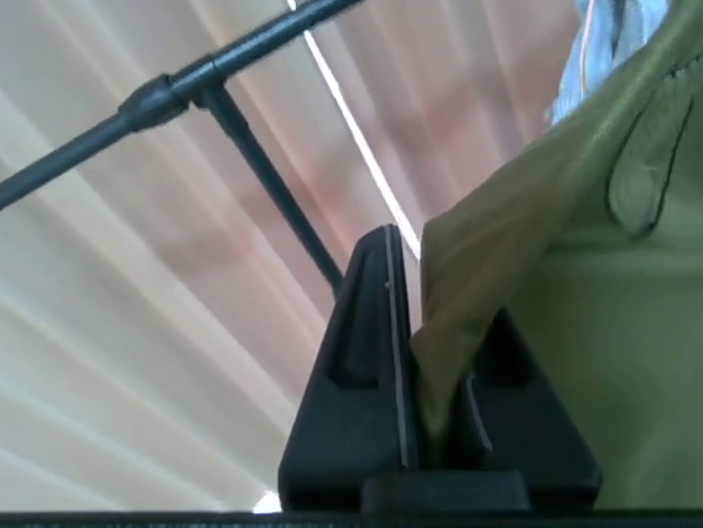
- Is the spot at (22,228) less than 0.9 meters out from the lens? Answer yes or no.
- Yes.
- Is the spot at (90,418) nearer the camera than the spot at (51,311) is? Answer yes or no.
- No.
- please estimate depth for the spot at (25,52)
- ~0.523 meters.
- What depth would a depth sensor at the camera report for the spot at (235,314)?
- ~0.828 meters.
